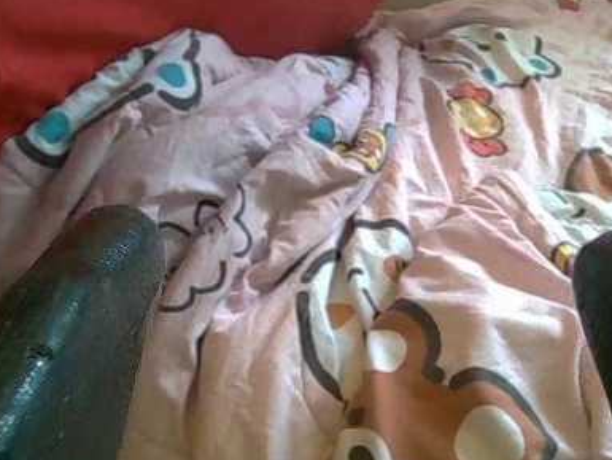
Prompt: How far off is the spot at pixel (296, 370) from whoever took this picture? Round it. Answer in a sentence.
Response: The spot at pixel (296, 370) has a depth from the camera of 43 cm.

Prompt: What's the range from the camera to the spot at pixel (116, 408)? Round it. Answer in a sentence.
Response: The spot at pixel (116, 408) appears at a camera distance of 8 cm.

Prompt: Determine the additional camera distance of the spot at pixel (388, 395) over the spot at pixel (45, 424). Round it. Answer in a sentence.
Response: The range offset of the spot at pixel (388, 395) beyond the spot at pixel (45, 424) is 33 cm.

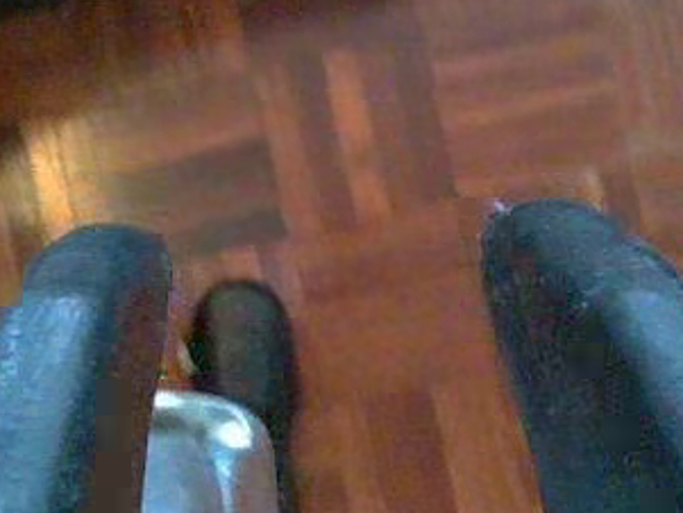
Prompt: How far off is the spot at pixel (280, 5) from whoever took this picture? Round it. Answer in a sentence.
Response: The spot at pixel (280, 5) has a depth from the camera of 69 cm.

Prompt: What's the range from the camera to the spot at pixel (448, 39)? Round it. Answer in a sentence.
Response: The spot at pixel (448, 39) appears at a camera distance of 69 cm.

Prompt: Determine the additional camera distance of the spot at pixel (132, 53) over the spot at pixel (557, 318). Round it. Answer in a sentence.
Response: The range offset of the spot at pixel (132, 53) beyond the spot at pixel (557, 318) is 61 cm.

